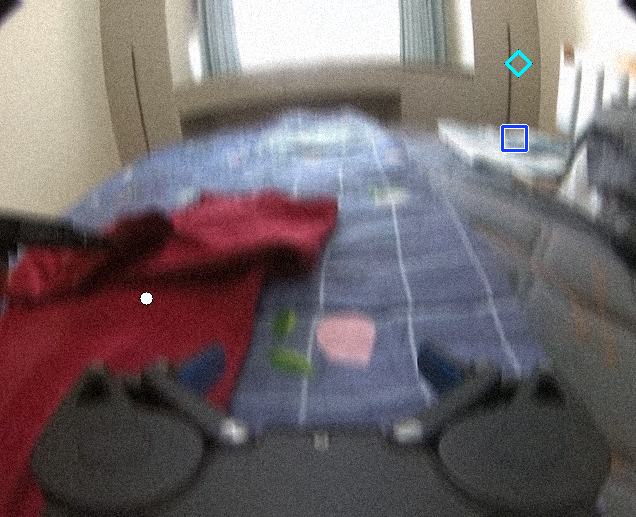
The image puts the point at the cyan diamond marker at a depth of 120.5cm.
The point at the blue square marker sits 74.5cm from the camera.
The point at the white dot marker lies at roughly 22.7cm from the camera.
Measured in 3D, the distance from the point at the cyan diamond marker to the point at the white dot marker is 216.5cm.
